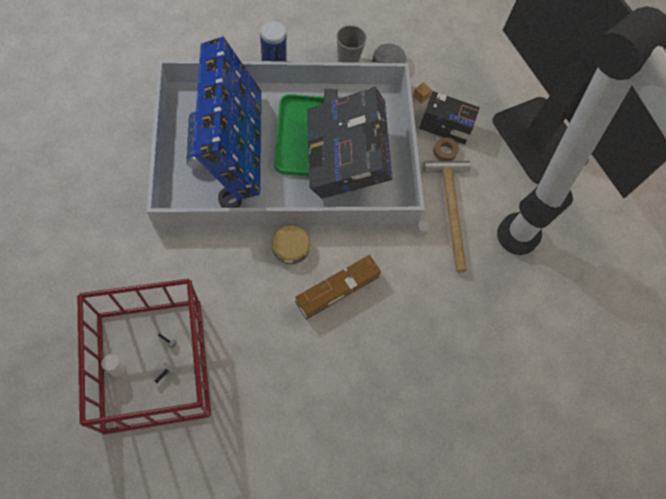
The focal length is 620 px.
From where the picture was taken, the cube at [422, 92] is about 1.54 m away.
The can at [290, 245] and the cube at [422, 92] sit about 0.53 m from each other.
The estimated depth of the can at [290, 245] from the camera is 1.35 m.
